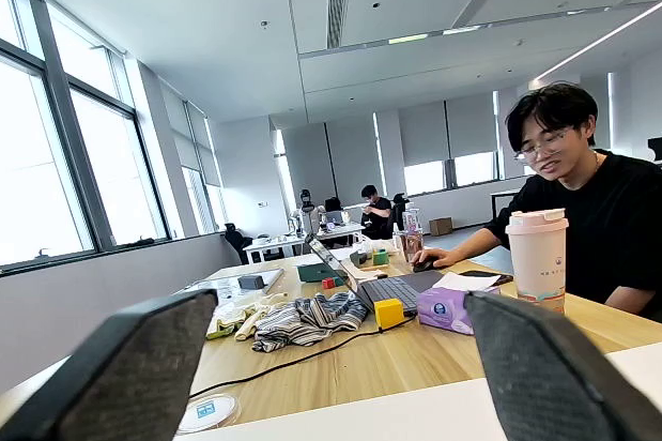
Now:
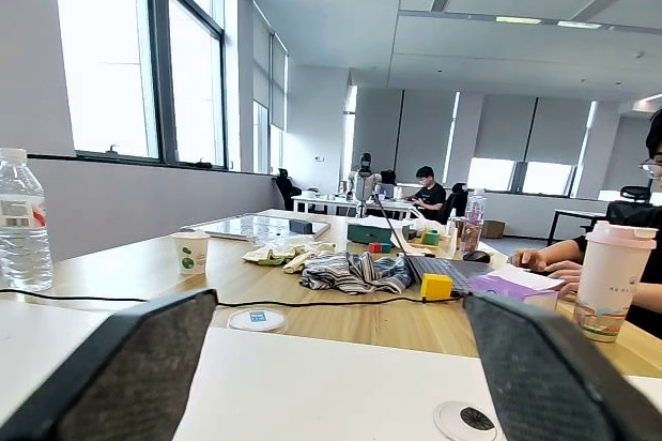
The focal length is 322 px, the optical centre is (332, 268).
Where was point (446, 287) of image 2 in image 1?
[397, 311]
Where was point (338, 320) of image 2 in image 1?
[295, 382]
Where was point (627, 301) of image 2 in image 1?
[560, 281]
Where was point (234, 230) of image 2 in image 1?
hidden
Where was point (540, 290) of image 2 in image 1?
[486, 289]
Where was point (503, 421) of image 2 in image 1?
on the gripper
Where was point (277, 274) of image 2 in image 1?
[230, 344]
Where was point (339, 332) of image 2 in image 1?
[297, 397]
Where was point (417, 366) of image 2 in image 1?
[378, 417]
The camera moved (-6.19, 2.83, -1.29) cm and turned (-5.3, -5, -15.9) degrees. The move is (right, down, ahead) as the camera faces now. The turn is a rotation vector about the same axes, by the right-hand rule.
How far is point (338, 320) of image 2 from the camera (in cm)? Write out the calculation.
Same point in image 1: (295, 382)
Lens distortion: small
Corrected for the turn = (295, 382) rotated by (5.3, 5, 15.9) degrees = (299, 339)
Parallax in x = 299 - 338 = -39 px
Pixels from centre = 299 - 332 = -33 px
Depth = (focal length × move right - pixels from centre × move ahead) / parallax = (322 × (-6.19) - (-33) × (-1.29)) / (-39) = (-1993.18 - 42.57) / (-39) = -2035.75 / (-39) = 52.2 cm
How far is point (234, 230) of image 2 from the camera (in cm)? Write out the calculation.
Same point in image 1: hidden, so can't triangulate
Estimated depth ≈ 111.0 cm
